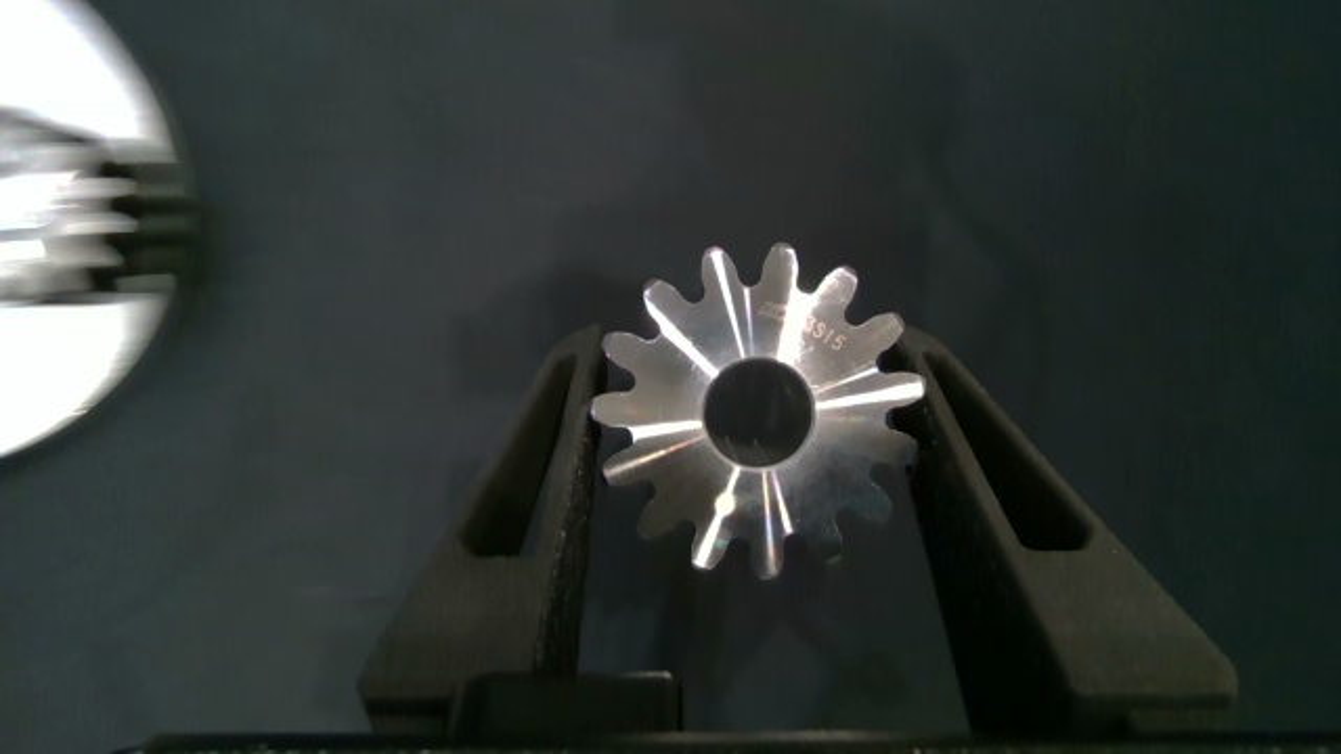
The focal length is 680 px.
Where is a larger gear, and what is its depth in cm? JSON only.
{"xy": [734, 478], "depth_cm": 9.9}
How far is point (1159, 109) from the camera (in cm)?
21.3
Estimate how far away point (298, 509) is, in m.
0.19
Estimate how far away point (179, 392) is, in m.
0.18
